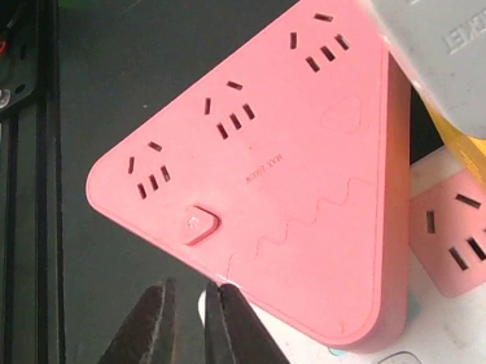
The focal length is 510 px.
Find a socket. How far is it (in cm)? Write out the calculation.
Pixel: (268, 178)
Endpoints: (207, 75), (403, 322)
Apparent span = √((403 - 207)² + (322 - 75)²) = 315 px
Physical span ≈ 11.3 cm
Depth = focal length × physical span / apparent span = 510 × 11.3 / 315 = 18.3 cm
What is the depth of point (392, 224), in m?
0.155
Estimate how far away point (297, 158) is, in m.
0.173
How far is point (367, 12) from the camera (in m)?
0.101
